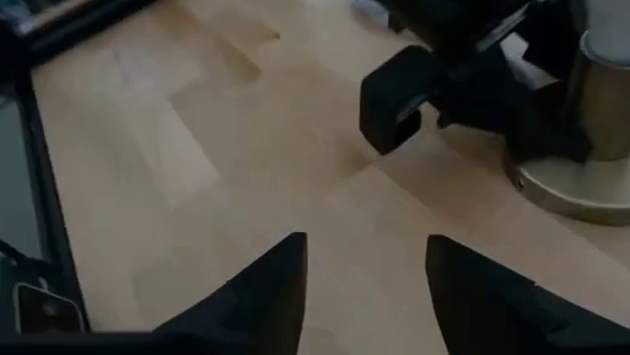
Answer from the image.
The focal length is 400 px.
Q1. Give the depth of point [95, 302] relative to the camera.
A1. 10.7 in.

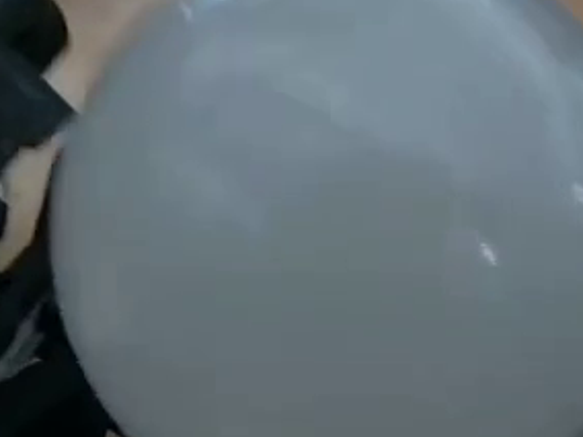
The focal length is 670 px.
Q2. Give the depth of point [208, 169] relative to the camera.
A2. 2.5 in.

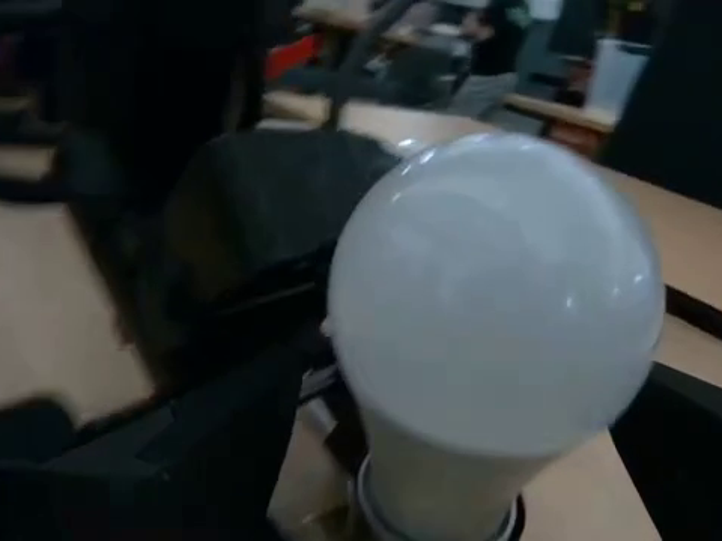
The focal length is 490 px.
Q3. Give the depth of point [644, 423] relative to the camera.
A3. 3.2 in.

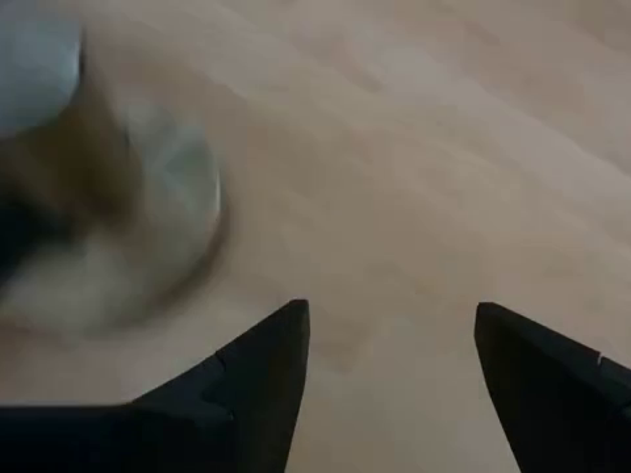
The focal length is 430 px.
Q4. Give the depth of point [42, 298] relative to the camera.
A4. 7.2 in.

